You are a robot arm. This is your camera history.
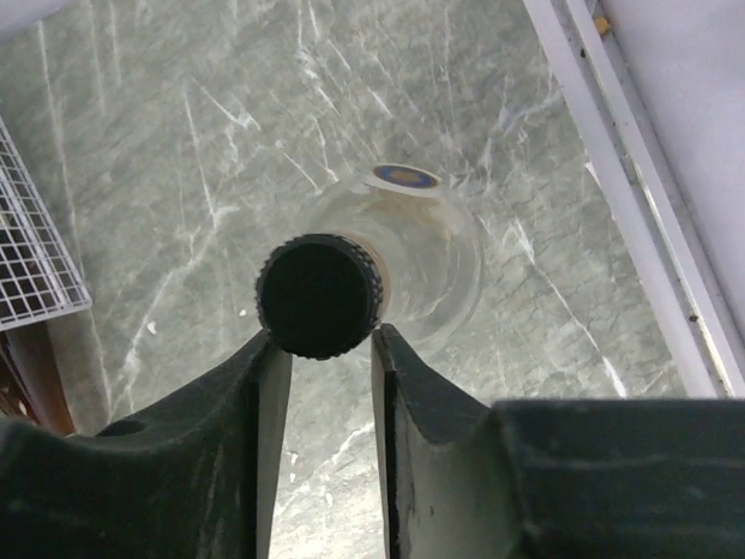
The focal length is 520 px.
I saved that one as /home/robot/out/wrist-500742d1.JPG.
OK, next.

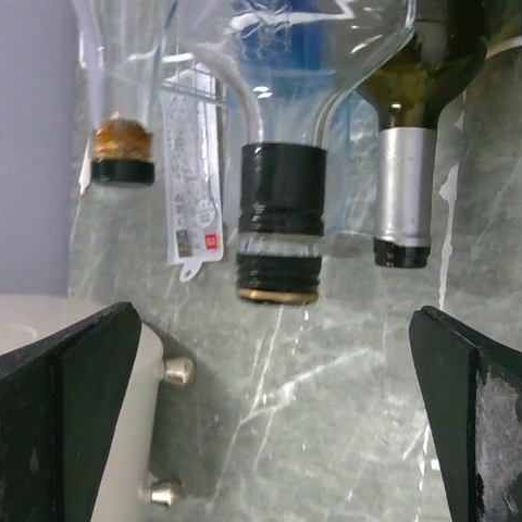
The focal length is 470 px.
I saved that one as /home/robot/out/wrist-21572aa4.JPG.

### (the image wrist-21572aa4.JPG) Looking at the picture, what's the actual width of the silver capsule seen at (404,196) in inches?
It measures about 1.0 inches.

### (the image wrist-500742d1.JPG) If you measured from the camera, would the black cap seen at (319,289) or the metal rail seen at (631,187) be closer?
The closer one is the black cap.

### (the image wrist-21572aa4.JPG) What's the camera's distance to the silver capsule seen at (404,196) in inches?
I'd estimate 9.1 inches.

